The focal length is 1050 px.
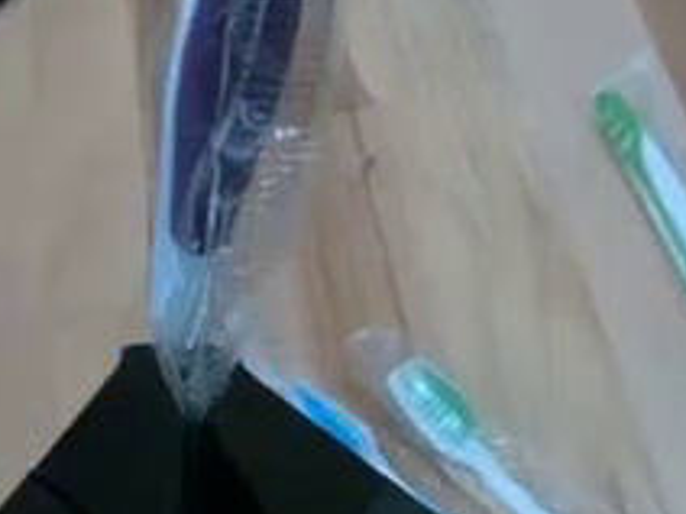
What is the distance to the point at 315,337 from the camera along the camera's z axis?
0.347 meters

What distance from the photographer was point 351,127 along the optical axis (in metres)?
0.380

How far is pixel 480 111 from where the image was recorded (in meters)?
0.375

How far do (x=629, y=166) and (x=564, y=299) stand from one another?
1.91 inches

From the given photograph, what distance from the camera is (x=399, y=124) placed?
0.377m

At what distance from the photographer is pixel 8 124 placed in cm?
40.5

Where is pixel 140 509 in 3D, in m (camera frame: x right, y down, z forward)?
(-0.013, 0.017, 0.069)

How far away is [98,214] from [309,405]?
0.357 ft

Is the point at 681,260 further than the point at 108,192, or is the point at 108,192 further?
the point at 108,192

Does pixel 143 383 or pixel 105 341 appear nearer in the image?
pixel 143 383

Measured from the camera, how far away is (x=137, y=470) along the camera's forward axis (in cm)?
7.5

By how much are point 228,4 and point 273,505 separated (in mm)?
44

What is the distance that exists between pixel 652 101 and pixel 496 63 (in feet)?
0.164

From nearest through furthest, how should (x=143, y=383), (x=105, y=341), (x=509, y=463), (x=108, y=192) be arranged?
(x=143, y=383)
(x=509, y=463)
(x=105, y=341)
(x=108, y=192)

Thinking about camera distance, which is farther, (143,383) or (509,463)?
(509,463)

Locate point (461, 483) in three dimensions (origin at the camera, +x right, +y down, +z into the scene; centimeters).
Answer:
(3.1, 6.5, 32.1)

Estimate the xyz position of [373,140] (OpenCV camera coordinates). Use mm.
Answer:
(9, -41, 376)

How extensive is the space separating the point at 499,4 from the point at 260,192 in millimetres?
310

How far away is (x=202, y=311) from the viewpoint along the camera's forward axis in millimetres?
103

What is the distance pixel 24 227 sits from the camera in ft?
1.256

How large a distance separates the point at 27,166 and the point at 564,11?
0.202 m

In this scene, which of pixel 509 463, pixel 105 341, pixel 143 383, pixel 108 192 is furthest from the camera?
pixel 108 192

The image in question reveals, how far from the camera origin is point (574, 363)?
33.2 cm
